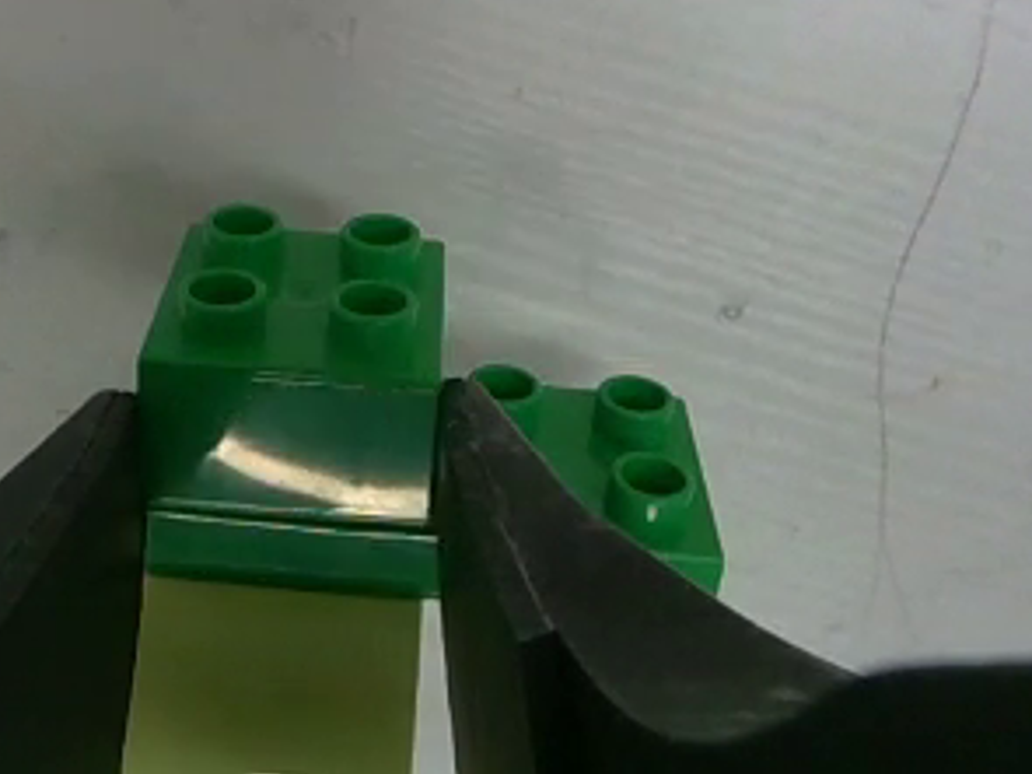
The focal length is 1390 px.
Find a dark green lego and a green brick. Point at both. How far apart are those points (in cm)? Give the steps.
Dark green lego: pixel (292, 351), depth: about 14.5 cm
Green brick: pixel (620, 439), depth: about 16.5 cm
Difference across the image: about 4.0 cm
Depth difference = 16.5 - 14.5 = 2.0 cm
Total distance = sqrt(difference across the image^2 + depth difference^2) = sqrt(4.0^2 + 2.0^2) = 4.5 cm
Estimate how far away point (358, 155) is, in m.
0.194
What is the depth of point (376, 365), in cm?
14.4
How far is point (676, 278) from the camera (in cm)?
19.8
